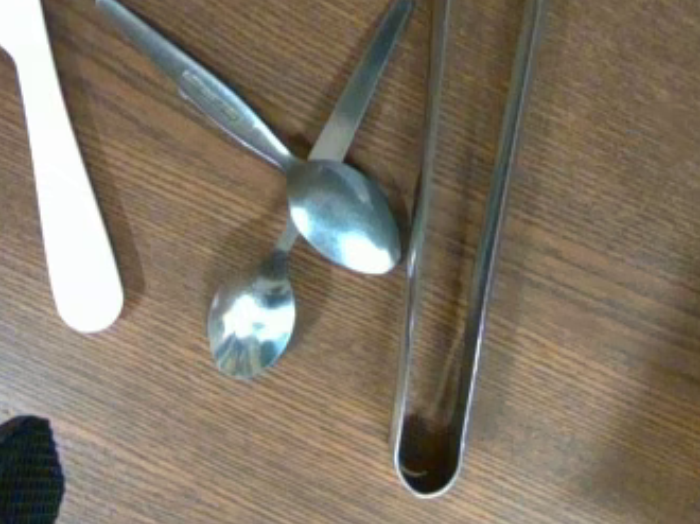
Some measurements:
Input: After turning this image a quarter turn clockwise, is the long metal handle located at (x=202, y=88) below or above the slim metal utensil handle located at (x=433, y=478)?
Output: Above
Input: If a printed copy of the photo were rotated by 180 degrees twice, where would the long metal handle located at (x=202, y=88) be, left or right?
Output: Left
